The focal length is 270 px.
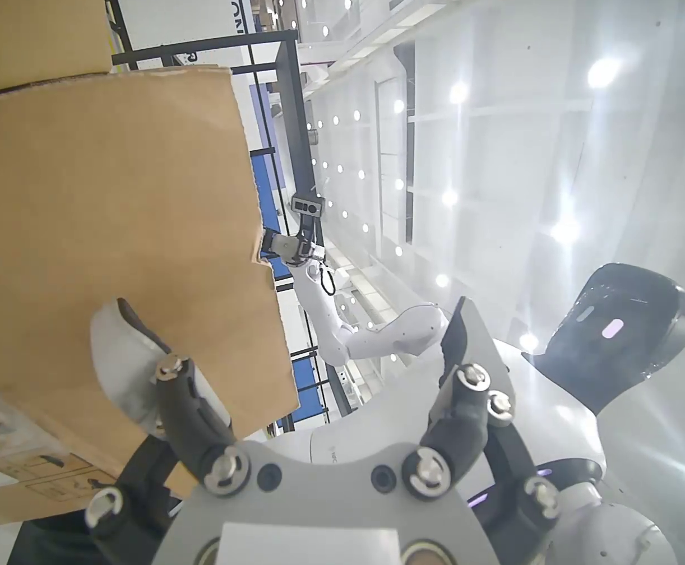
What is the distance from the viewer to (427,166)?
4877 mm

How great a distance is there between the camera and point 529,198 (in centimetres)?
389.9

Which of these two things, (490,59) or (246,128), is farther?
(490,59)

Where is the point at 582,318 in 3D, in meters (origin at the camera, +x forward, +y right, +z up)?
(0.479, 0.430, -0.064)

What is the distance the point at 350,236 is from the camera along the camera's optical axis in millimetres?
7160

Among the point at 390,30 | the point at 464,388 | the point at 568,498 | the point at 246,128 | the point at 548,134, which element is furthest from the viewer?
the point at 390,30

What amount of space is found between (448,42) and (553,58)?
149.1cm

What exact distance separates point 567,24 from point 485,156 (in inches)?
67.22

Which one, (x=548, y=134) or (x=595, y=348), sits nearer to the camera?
(x=595, y=348)

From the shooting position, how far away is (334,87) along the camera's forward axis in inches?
230.18

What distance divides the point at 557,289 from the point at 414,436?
183.51 inches

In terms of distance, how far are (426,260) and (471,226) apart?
1193mm

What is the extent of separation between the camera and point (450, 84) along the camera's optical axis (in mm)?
4078

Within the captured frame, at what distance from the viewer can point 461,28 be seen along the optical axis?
12.064 ft

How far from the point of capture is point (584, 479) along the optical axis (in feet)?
1.100

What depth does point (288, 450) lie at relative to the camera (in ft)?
1.507

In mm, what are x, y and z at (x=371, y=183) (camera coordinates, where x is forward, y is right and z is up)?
(6024, 653, 2209)

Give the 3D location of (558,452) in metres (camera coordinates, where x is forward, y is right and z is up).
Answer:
(0.336, 0.281, -0.221)

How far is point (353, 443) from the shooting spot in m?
0.441

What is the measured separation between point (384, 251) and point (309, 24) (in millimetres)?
4766

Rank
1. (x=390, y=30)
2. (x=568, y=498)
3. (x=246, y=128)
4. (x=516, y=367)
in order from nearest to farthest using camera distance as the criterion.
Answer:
(x=568, y=498) → (x=516, y=367) → (x=246, y=128) → (x=390, y=30)

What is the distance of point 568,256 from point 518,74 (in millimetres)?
2497
